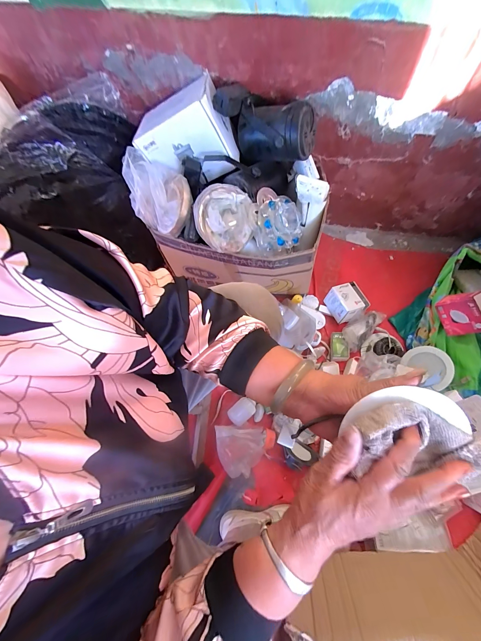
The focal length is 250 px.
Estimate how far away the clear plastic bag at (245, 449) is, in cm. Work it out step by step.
Endpoints: (215, 442), (275, 442)
Physical size ≈ 16.3 cm
Apparent size = 275 - 215 = 60 px
Depth = focal length × physical size / apparent size = 250 × 16.3 / 60 = 67.9 cm
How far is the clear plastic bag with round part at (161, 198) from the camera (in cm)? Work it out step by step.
Endpoints: (122, 171), (191, 211)
Physical size ≈ 17.9 cm
Apparent size = √((191 - 122)² + (211 - 171)²) = 80 px
Depth = focal length × physical size / apparent size = 250 × 17.9 / 80 = 55.9 cm
